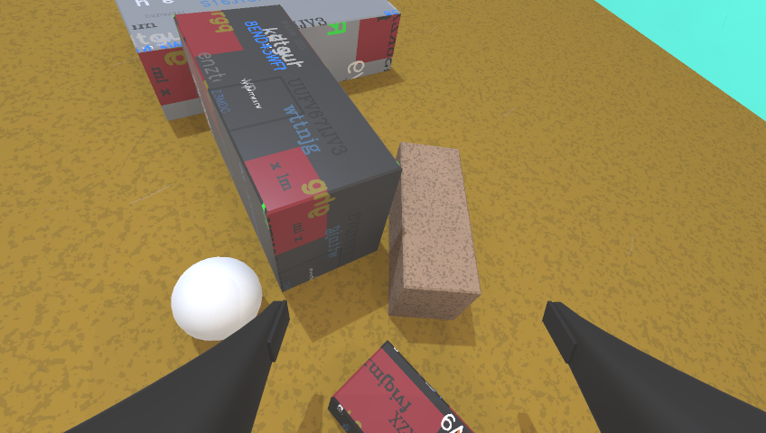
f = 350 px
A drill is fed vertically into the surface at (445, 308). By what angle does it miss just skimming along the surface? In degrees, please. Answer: 0°
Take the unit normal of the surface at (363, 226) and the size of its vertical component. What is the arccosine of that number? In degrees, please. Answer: 90°
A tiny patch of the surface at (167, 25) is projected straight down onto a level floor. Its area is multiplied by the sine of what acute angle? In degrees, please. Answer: 90°
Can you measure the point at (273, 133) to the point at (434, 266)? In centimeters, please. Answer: 8.3cm
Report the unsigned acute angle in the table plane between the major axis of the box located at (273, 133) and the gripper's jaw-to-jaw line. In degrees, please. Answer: 59°
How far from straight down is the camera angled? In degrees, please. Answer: 35°
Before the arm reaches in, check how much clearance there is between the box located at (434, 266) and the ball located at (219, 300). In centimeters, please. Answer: 5.7cm
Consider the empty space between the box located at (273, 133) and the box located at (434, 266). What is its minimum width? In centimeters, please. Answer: 0.6cm
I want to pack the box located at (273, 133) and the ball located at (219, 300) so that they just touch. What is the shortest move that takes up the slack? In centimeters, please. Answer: 0.8cm
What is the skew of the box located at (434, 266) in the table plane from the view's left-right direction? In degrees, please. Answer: 89°
